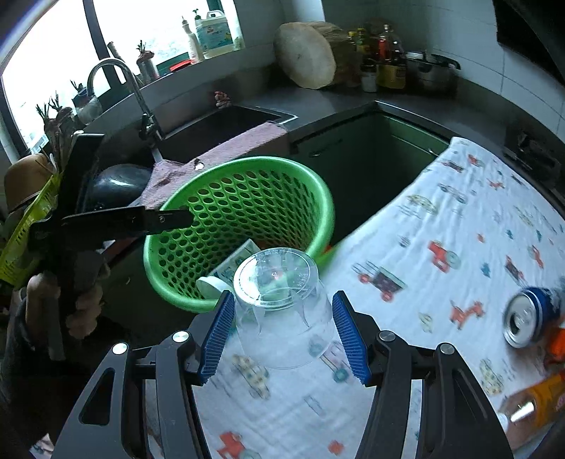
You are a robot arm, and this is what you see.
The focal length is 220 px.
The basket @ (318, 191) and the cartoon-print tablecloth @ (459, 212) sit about 0.20m from each other.
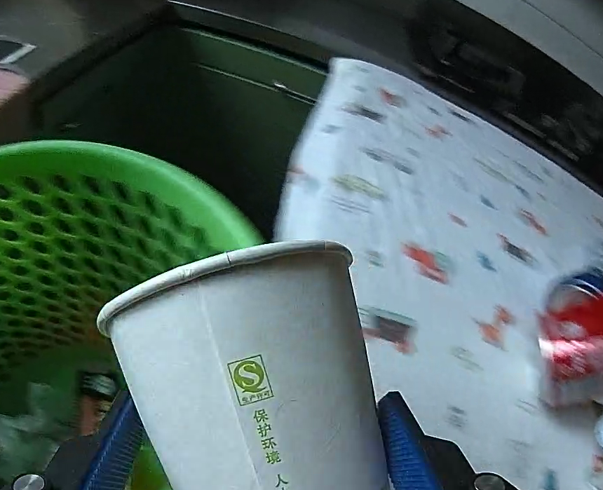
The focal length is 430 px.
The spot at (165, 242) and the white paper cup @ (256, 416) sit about 0.23m from each other.
